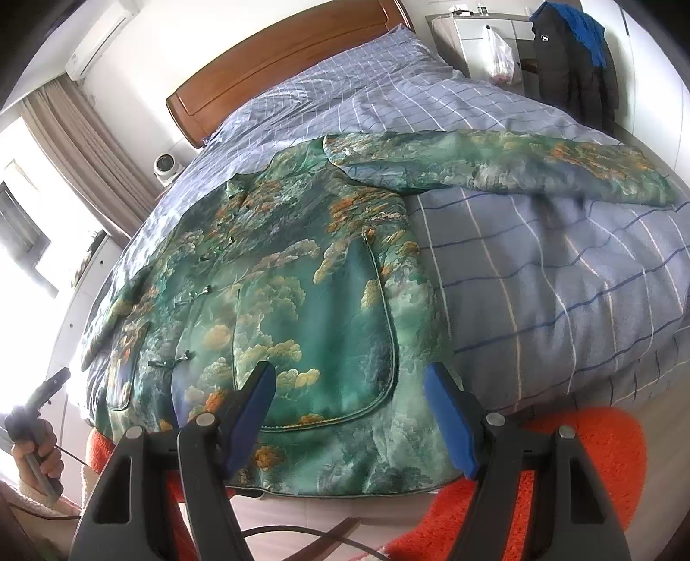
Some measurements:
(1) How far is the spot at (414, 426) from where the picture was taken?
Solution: 11.8 centimeters
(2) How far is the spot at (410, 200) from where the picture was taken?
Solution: 25.2 centimeters
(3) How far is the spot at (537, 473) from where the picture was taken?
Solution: 5.2 centimeters
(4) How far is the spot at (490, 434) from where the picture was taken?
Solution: 6.2 centimeters
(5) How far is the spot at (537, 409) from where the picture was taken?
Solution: 12.4 centimeters
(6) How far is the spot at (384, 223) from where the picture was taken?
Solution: 21.5 centimeters
